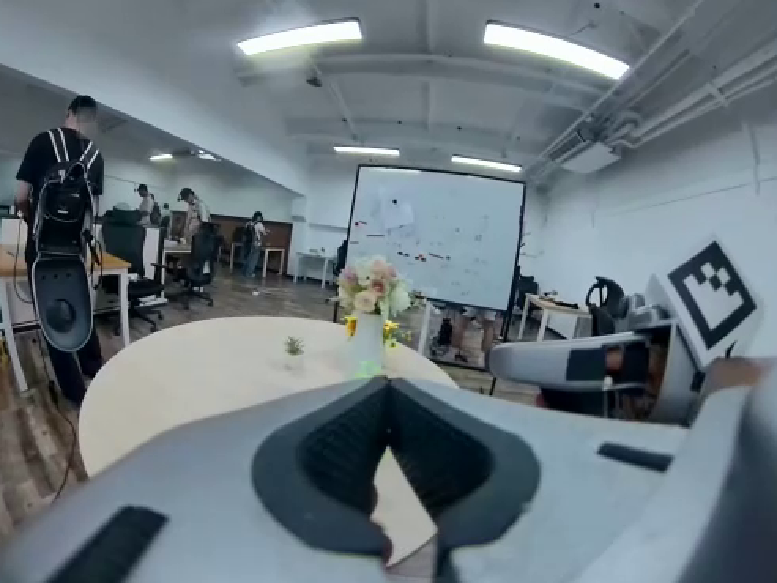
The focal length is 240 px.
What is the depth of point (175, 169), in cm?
345.2
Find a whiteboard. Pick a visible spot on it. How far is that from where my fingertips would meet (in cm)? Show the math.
Where the fingertips would meet: at (407, 369), depth ≈ 11.0 cm
Whiteboard: at (449, 230), depth ≈ 151.1 cm
Forward = object depth - fingertip depth = 151.1 - 11.0 = 140.1 cm
Right of the fingertips ≈ 37.7 cm
Down from the fingertips ≈ -24.6 cm
Distance = √(forward² + right² + down²) = √(140.1² + 37.7² + (-24.6)²) = 147.2 cm
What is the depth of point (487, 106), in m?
2.94
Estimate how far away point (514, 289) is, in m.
1.43
